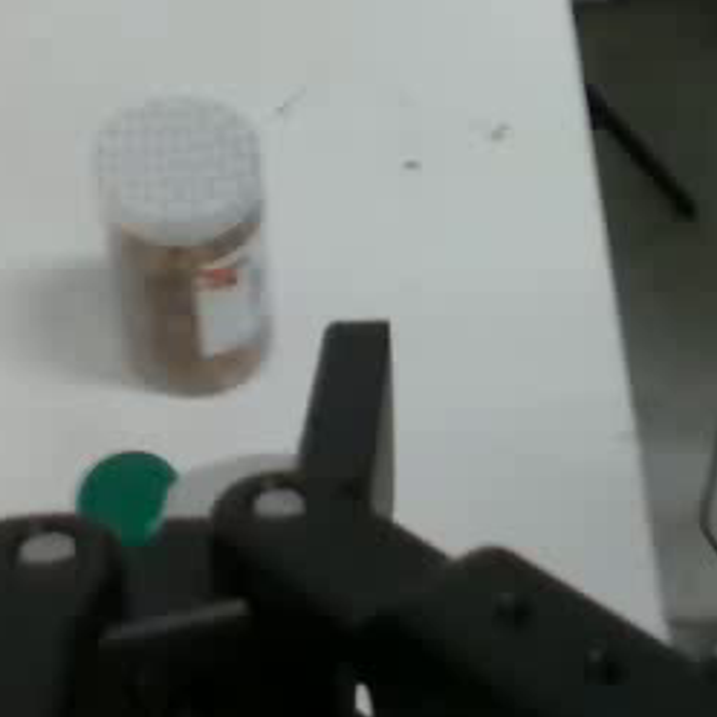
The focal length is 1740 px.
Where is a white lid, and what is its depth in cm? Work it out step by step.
Location: (174, 160)
Endpoints: (96, 172), (258, 172)
Size in pixels = 258 - 96 = 162 px
True size: about 6.0 cm
Depth = focal length * true size / size in pixels = 1740 * 6.0 / 162 = 64.4 cm
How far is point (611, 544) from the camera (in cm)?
70.0
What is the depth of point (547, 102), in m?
0.86
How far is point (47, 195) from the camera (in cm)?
79.7
